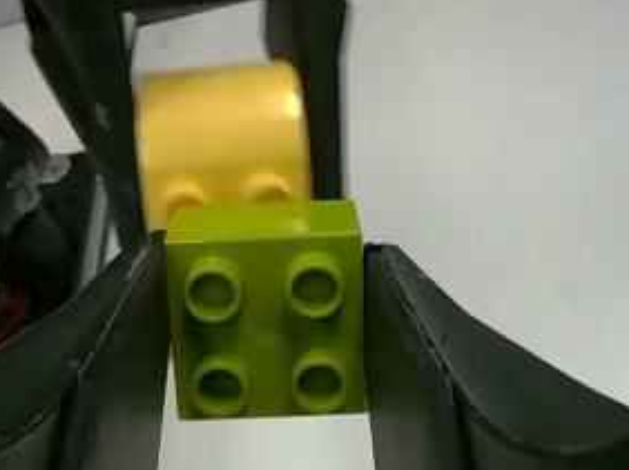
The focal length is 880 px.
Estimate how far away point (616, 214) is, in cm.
53.6
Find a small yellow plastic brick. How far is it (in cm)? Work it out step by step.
Pixel: (221, 139)
Opposite edges: (139, 154), (305, 134)
Size in pixels = sqrt((305 - 139)**2 + (154 - 134)**2) = 167 px
Real size ~ 3.3 cm
Distance from the camera = focal length * real size / size in pixels = 880 * 3.3 / 167 = 17.4 cm
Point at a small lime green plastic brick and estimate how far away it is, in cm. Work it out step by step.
Pixel: (266, 277)
Opposite edges: (261, 206), (270, 415)
Size in pixels = sqrt((270 - 261)**2 + (415 - 206)**2) = 209 px
Real size ~ 3.4 cm
Distance from the camera = focal length * real size / size in pixels = 880 * 3.4 / 209 = 14.3 cm
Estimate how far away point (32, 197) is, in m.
0.58
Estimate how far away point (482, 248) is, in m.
0.55
